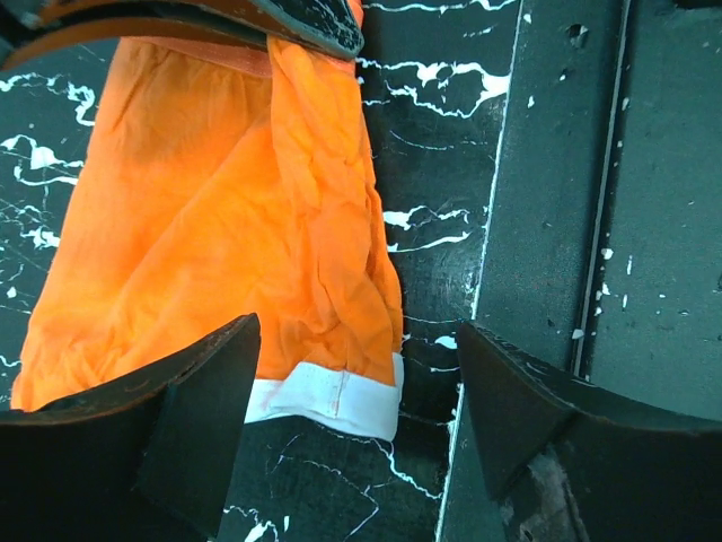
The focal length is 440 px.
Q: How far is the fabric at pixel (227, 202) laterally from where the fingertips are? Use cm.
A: left by 5.6
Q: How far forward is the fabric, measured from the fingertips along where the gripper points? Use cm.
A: 6.3
